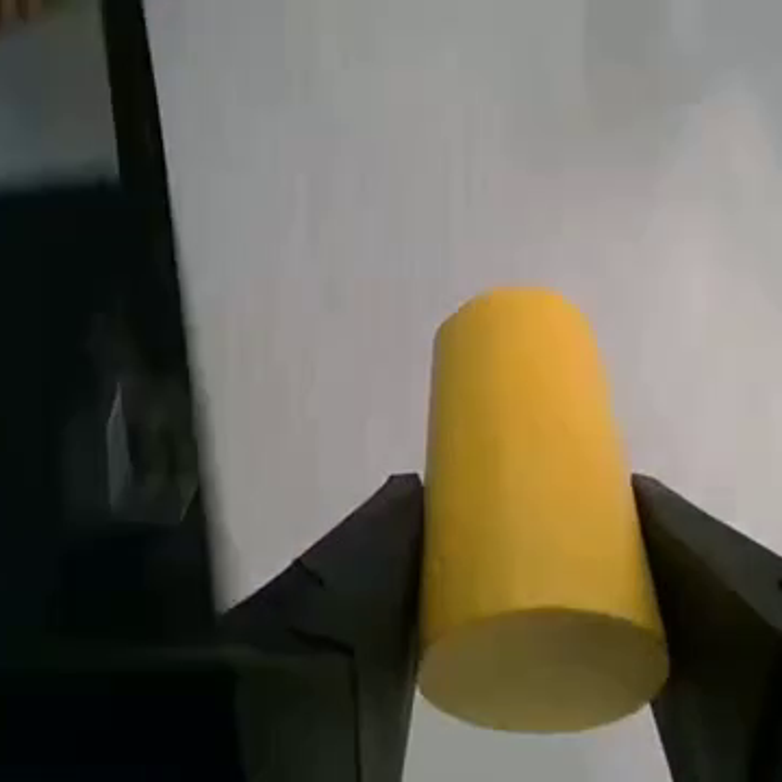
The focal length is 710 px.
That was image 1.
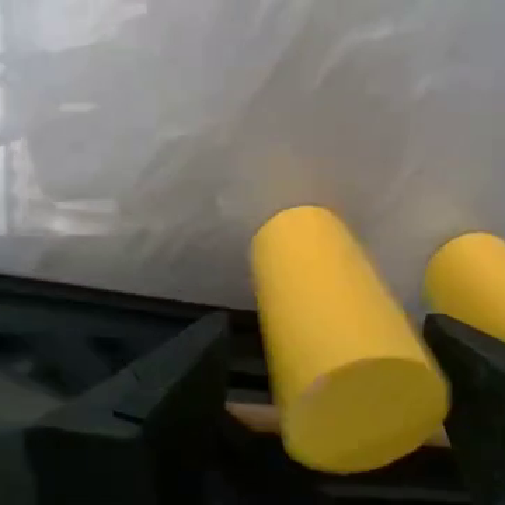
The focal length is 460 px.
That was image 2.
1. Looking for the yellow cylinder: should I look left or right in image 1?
right
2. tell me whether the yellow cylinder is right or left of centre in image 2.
right
